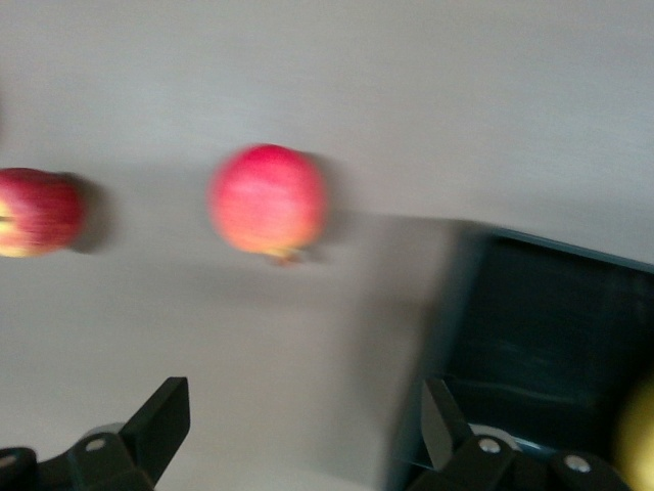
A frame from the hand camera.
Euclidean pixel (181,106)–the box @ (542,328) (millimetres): 335
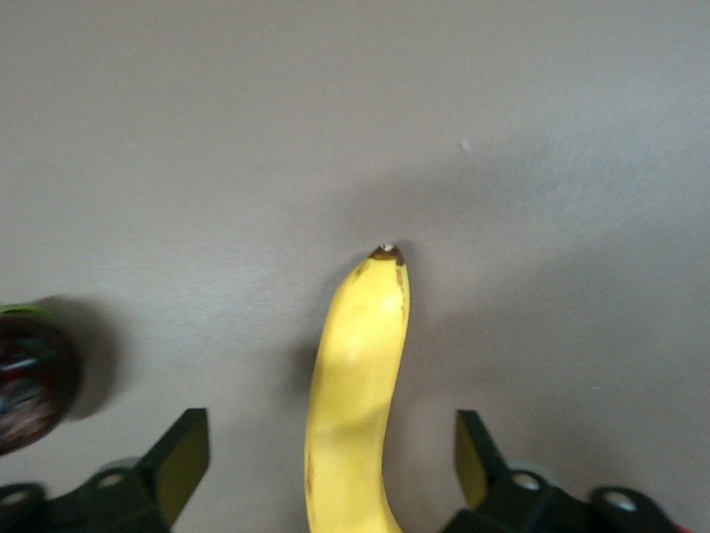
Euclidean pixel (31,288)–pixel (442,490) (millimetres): 225
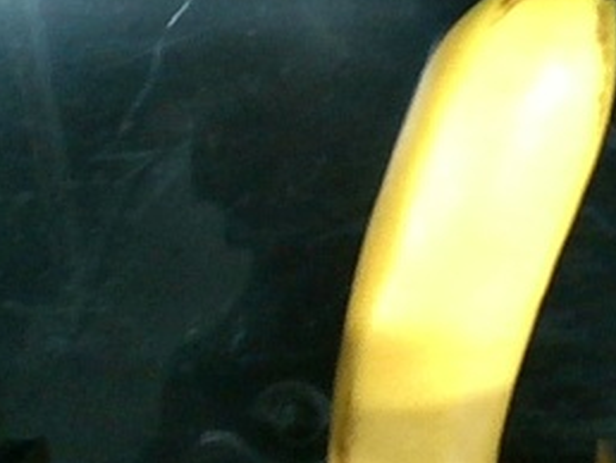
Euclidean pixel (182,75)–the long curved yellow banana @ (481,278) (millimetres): 79
